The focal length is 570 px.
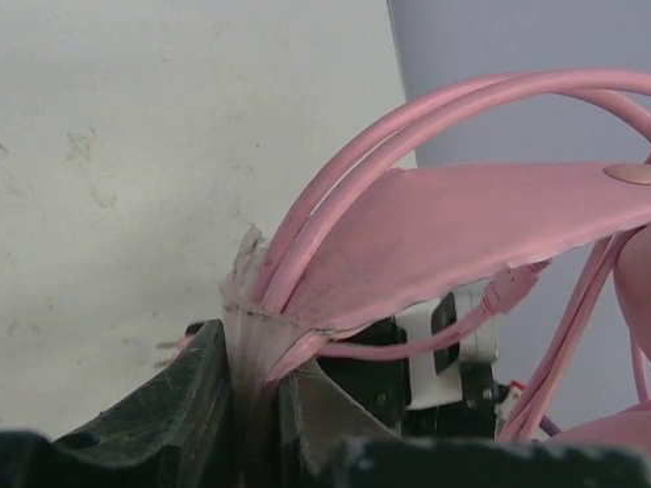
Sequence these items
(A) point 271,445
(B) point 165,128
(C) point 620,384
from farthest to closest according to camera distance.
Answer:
(C) point 620,384
(B) point 165,128
(A) point 271,445

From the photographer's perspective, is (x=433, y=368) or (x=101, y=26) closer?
(x=433, y=368)

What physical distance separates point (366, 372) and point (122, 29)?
0.376 m

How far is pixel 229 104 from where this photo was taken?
0.592 metres

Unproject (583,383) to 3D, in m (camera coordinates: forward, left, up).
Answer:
(0.801, -0.351, -0.192)

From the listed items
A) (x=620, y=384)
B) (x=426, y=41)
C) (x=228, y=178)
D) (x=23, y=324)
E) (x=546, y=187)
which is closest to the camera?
(x=546, y=187)

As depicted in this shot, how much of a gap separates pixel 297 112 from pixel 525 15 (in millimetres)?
347

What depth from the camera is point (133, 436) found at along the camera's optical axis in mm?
71

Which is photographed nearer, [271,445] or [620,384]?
[271,445]

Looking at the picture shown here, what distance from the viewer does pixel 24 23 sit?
1.430 ft

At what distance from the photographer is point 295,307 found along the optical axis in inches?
4.55

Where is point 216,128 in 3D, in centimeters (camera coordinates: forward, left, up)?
(57.4, 11.1, 11.7)

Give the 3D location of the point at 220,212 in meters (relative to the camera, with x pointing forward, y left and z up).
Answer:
(0.567, 0.106, 0.031)

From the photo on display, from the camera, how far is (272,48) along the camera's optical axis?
0.648m

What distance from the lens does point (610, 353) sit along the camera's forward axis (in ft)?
2.545

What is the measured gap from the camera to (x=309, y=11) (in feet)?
2.306

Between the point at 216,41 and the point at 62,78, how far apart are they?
7.12 inches

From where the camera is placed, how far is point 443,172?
14.1 cm

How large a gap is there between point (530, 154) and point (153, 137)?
1.744ft

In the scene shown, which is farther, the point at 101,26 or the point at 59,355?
the point at 101,26

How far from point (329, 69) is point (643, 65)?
0.370m

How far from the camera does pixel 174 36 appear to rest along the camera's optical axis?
0.546 m

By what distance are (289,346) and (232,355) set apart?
1.4 cm
